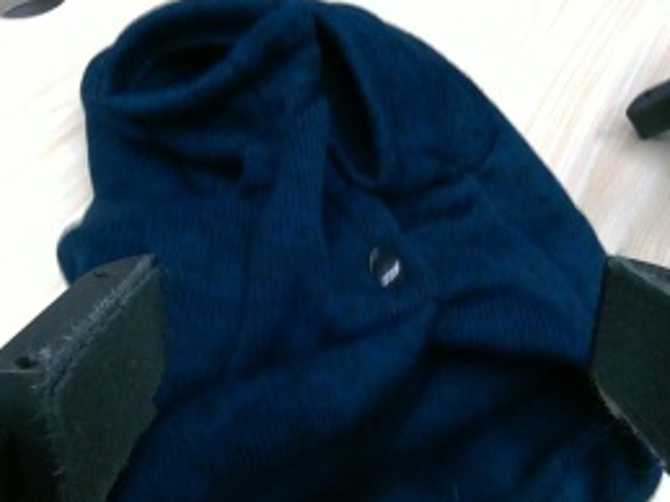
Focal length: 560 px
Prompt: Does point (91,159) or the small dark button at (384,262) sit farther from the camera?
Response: point (91,159)

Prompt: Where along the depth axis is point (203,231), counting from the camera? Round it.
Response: roughly 20 centimetres

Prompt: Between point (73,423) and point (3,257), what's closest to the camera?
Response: point (73,423)

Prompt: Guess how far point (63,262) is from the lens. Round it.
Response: roughly 22 centimetres

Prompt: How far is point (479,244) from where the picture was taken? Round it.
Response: roughly 20 centimetres

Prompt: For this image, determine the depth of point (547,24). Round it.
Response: roughly 33 centimetres

